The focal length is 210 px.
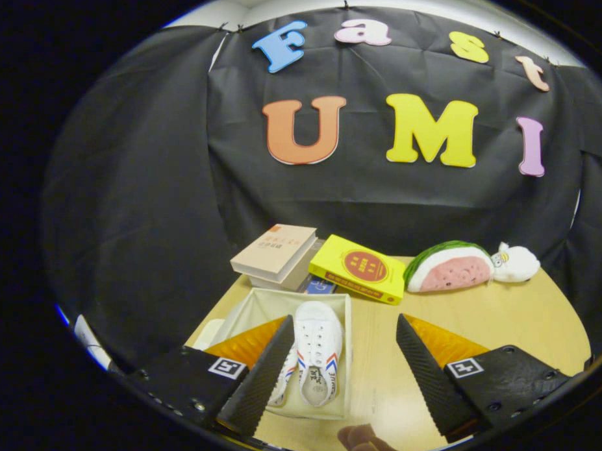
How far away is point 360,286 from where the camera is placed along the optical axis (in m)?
0.474

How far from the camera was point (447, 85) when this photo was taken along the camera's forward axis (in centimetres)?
42.2

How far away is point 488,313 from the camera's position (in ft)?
1.032

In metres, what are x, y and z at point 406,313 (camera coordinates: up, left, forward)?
(-0.247, -0.241, 0.417)

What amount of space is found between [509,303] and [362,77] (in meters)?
0.967

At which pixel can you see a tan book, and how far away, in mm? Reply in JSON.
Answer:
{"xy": [276, 253], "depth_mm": 550}

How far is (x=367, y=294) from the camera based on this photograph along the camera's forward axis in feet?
1.555

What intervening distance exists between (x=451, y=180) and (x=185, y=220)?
1.011 metres

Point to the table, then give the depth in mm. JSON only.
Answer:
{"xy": [501, 314], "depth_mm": 290}

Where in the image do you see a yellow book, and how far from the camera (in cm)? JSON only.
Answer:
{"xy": [359, 268], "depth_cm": 51.4}

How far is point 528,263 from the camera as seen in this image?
12.67 inches

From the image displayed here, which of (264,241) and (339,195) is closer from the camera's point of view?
(264,241)

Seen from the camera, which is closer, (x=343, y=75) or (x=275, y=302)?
(x=275, y=302)

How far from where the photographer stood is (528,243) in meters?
0.495

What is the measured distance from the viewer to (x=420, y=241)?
0.695 m

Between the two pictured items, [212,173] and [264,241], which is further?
[212,173]

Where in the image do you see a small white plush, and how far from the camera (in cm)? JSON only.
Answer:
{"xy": [515, 263], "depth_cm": 35.9}

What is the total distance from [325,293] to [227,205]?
24.52 inches

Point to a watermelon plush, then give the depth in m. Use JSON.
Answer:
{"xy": [449, 267], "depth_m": 0.432}

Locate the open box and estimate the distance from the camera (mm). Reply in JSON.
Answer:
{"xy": [267, 303], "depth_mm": 389}

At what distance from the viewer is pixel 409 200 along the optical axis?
655 millimetres

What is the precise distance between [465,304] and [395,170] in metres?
0.539

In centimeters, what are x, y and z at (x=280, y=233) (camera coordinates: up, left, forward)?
(-3.0, 6.4, 65.1)
